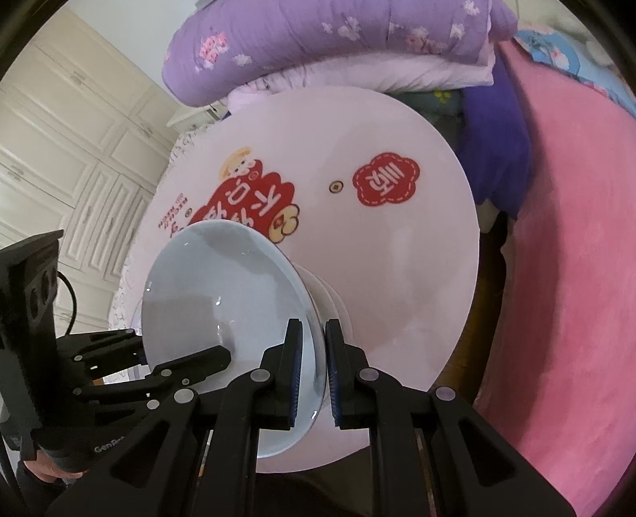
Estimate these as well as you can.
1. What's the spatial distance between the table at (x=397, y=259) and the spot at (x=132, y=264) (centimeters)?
49.7
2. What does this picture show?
It shows a black gripper at a white bowl tipped on its side on a round pink table, with colorful bedding around it.
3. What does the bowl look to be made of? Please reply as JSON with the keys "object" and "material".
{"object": "bowl", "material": "glossy ceramic or a similar smooth material"}
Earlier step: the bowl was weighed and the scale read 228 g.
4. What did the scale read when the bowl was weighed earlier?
The scale read 228 g.
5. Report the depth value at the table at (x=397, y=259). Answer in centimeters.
21.7
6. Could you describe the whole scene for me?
A black two-jawed gripper is at a white bowl standing tilted on its side on a round, pale pink tabletop with red printed decorations. Folded purple bedding is piled behind the table, and a pink fabric-covered surface runs along the right. White paneled cabinets stand in the background on the left.
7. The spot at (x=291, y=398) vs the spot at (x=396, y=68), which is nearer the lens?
spot at (x=291, y=398)
